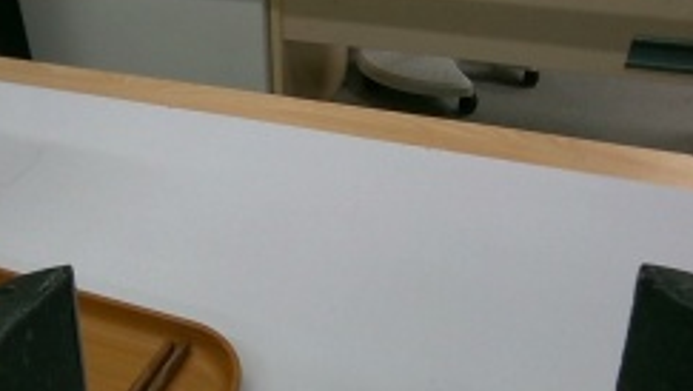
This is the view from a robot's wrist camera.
* **point (260, 386) depth (from camera) (cm):** 24
* **depth to point (337, 138) (cm):** 43
* **greater camera distance (point (178, 238), point (72, 321)):** point (178, 238)
* **point (289, 138)–point (603, 189) distance (cm):** 20
* **camera-to-point (529, 229) distance (cm):** 34
* **point (289, 138) distance to camera (cm):** 43
